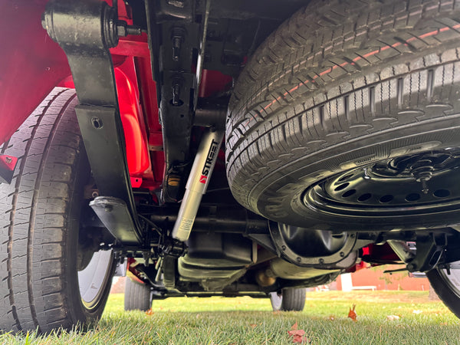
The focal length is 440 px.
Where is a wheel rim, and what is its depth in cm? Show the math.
Pixel: (95, 278)
Opposite edges: (86, 307), (104, 251)
Span in pixels = sqrt((104 - 86)**2 + (307 - 251)**2) = 59 px
Actual span ~ 25.0 cm
Distance = focal length * actual span / span in pixels = 440 * 25.0 / 59 = 186.4 cm
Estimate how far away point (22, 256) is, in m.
1.311
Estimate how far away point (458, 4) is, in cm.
87.1
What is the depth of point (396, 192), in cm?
131.6
